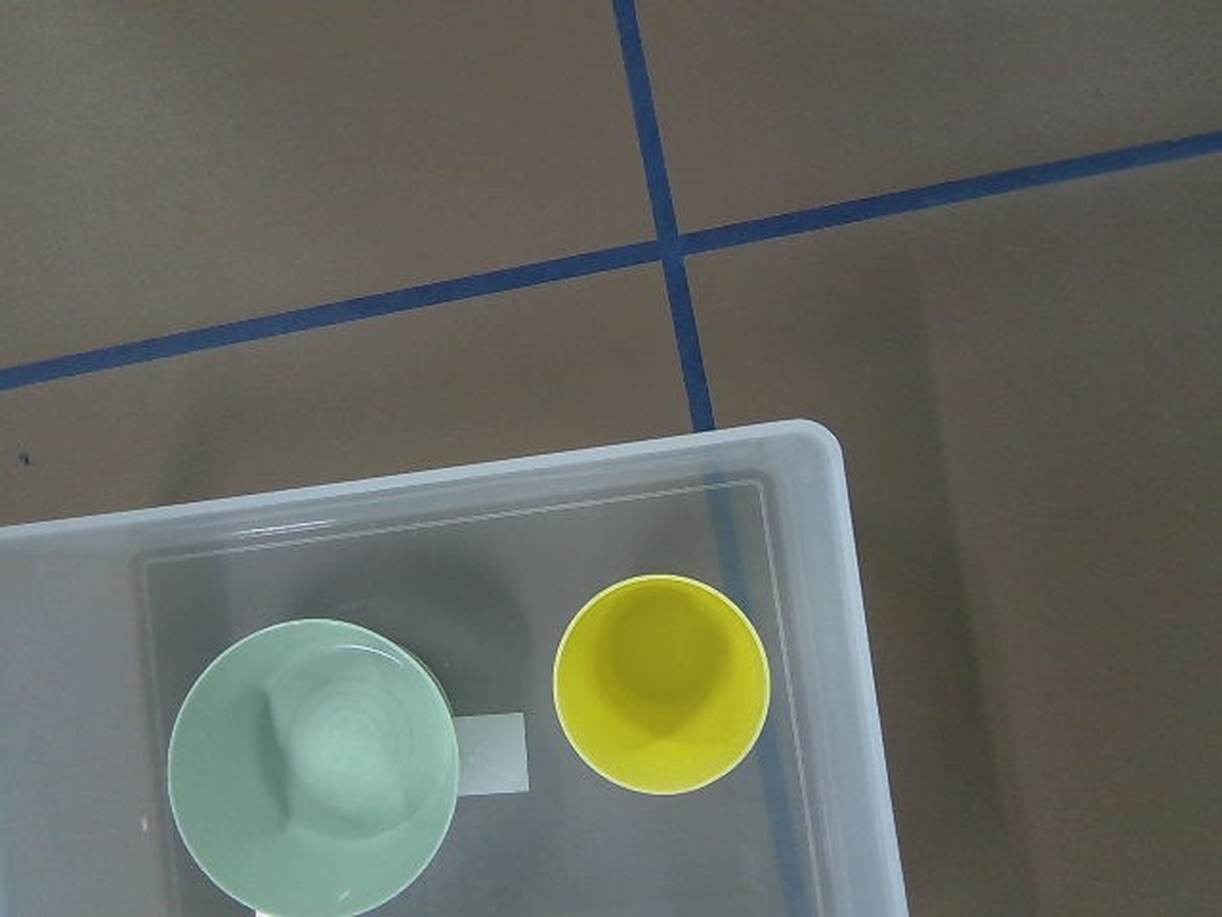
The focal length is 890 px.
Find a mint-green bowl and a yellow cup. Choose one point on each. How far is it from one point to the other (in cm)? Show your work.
Mint-green bowl: pixel (316, 789), depth ≈ 39.0 cm
Yellow cup: pixel (663, 682), depth ≈ 38.7 cm
Difference in the image plane ≈ 16.0 cm
Depth difference = 39.0 - 38.7 = 0.3 cm
Total distance = √(difference in the image plane² + depth difference²) = √(16.0² + 0.3²) = 16.0 cm
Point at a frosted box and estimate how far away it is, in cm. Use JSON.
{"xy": [841, 633], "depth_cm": 31.7}
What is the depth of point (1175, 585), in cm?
38.9
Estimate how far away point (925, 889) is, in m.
0.386
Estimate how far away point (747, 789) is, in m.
0.391
